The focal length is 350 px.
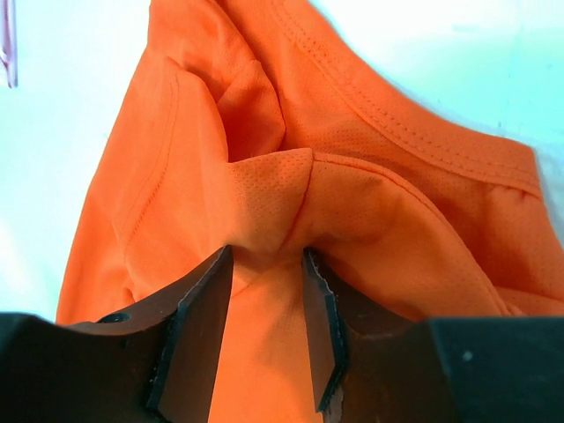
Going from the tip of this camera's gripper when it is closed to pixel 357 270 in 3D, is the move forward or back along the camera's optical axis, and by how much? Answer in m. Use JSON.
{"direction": "back", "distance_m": 0.025}

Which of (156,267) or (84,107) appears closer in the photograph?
(156,267)

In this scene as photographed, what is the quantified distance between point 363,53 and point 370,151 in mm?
37

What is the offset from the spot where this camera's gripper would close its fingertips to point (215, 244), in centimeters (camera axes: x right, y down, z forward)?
(-2.4, -0.4, 0.5)

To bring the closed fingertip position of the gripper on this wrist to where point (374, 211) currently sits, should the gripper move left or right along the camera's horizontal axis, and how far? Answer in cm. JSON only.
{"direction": "right", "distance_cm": 3.8}

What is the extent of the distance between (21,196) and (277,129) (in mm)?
489

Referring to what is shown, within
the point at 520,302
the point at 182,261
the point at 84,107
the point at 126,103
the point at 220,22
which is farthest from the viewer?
the point at 84,107

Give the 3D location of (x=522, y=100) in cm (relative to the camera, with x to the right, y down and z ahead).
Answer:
(6.7, -3.3, 9.6)

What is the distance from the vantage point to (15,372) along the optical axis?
0.107ft

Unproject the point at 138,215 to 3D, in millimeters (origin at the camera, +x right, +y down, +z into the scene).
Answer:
(-85, -1, 205)

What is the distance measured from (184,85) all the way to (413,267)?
0.447 feet

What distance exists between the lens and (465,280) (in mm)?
99

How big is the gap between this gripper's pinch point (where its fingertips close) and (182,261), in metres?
0.063

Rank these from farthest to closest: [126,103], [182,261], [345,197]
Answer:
[126,103] > [182,261] > [345,197]

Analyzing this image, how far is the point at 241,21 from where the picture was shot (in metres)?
0.160

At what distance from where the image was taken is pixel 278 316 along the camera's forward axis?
15.2 centimetres

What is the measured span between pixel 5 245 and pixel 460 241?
2.328 feet

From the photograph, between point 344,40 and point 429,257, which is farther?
point 344,40

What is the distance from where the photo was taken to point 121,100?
254mm

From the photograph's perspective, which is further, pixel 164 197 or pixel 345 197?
pixel 164 197

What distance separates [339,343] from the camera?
0.071 meters

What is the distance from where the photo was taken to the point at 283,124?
146mm

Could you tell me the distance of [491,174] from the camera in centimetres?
10.0

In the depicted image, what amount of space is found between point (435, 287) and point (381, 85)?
7.0 centimetres

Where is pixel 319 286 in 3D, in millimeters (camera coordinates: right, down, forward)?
(11, 21, 102)

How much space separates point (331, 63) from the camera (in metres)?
0.132

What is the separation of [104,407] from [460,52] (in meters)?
0.125
